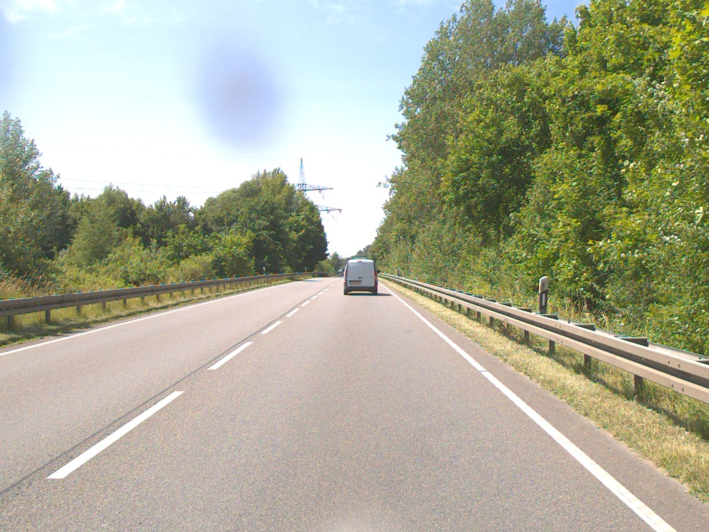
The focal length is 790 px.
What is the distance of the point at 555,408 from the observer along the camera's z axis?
27.7ft

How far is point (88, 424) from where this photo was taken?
768 cm

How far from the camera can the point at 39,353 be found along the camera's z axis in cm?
1366

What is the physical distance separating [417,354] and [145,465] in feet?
25.6

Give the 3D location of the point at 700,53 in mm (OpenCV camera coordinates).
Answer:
(4320, -2534, 9736)

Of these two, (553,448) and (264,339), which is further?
(264,339)

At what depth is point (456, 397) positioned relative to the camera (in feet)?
30.2

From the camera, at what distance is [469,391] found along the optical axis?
31.4 ft

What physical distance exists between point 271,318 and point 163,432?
15564 mm

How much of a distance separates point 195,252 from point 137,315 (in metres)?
36.5

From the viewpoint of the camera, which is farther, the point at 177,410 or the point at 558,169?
the point at 558,169

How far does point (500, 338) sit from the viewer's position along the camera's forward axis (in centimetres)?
1540

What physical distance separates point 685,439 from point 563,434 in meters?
1.05

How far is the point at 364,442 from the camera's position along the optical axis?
268 inches

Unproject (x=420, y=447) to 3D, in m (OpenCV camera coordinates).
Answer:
(0.56, 1.46, 6.70)

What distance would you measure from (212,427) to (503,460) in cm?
279

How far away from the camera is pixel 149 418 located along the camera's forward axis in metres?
7.97

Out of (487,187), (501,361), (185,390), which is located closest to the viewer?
(185,390)

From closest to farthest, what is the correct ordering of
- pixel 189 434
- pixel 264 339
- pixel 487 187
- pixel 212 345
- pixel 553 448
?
pixel 553 448 < pixel 189 434 < pixel 212 345 < pixel 264 339 < pixel 487 187

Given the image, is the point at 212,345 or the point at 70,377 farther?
the point at 212,345

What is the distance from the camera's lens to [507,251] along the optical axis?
30728mm

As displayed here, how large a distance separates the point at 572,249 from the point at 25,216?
18.5 meters

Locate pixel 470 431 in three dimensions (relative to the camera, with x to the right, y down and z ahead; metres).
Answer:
(1.09, 1.48, 7.42)
